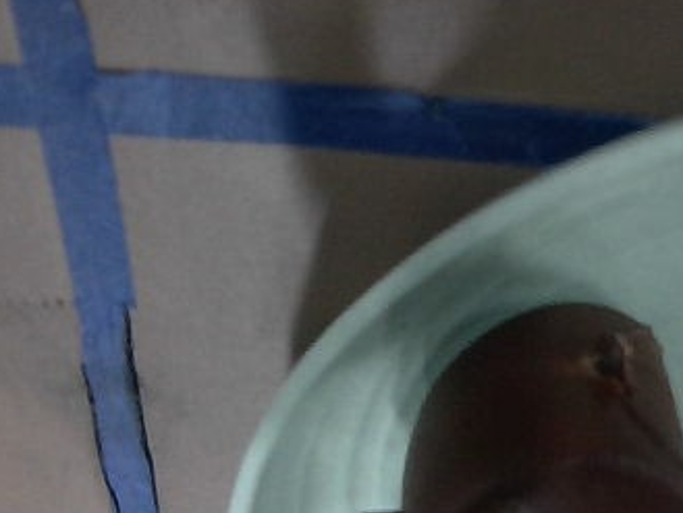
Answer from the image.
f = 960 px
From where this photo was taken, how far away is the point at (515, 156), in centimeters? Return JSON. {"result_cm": 13.3}
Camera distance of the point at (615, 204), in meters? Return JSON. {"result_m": 0.128}
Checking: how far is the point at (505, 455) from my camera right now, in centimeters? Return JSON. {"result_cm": 11.7}
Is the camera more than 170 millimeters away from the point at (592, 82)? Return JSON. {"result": false}
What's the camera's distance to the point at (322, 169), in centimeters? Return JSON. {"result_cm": 13.9}
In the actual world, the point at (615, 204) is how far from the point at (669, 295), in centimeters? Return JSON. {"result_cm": 2.1}
